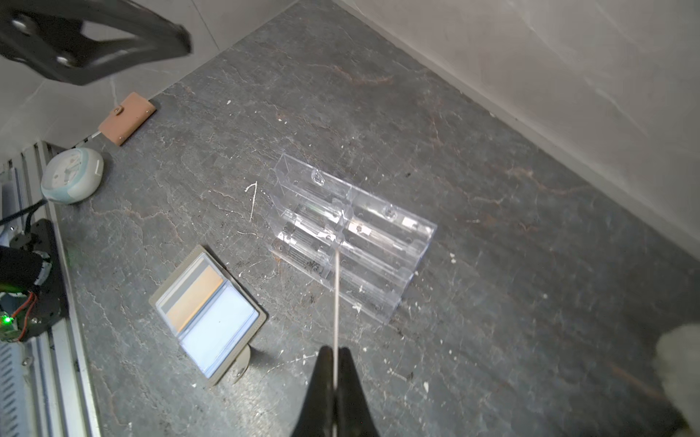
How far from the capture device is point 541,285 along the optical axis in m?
0.30

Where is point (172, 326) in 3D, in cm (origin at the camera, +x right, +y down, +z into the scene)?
(-22.9, 14.0, 34.1)

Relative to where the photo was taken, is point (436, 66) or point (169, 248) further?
point (436, 66)

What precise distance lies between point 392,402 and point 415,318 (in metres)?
0.09

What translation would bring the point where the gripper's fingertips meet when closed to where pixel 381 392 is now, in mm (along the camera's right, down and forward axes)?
(52, 139, 192)

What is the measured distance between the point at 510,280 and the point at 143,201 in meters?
0.59

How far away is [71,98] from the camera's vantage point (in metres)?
0.52

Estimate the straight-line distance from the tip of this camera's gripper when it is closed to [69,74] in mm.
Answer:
203

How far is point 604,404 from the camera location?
0.26 meters

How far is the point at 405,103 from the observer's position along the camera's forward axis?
1.408 ft

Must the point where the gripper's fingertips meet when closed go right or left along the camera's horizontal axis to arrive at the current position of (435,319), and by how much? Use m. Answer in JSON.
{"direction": "right", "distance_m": 0.122}

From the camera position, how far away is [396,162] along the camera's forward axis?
0.39 m

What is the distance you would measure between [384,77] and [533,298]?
0.40 meters

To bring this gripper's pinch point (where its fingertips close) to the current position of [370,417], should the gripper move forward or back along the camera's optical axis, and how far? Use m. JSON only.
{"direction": "back", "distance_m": 0.033}

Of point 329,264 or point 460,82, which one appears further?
point 460,82

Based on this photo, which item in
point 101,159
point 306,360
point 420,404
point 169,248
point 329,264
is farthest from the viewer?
point 101,159

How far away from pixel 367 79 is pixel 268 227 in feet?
1.04

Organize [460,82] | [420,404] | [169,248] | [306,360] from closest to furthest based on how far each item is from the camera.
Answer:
[420,404] < [306,360] < [169,248] < [460,82]

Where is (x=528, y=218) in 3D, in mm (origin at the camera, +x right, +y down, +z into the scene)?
(259, -1, 331)

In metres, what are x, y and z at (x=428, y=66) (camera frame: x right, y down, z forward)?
(0.167, -0.262, 0.450)

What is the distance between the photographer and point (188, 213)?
0.42m

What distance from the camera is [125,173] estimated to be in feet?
1.55

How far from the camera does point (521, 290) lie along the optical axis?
0.994ft

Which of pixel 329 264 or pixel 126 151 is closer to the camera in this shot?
pixel 329 264

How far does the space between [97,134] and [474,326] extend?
83.3cm

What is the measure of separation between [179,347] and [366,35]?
614 millimetres

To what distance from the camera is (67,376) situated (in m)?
0.35
